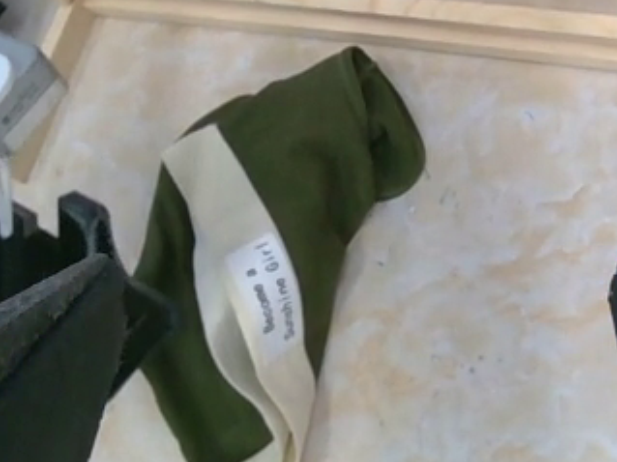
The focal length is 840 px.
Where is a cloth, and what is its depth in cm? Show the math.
Location: (283, 167)
Edges: (178, 439), (337, 55)
Apparent size = sqrt((337 - 178)^2 + (439 - 55)^2) = 416 px
True size ≈ 22.8 cm
Distance = focal length * true size / apparent size = 840 * 22.8 / 416 = 46.0 cm
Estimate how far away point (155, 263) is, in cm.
50.0
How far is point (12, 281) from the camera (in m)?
0.324
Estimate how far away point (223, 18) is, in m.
0.549
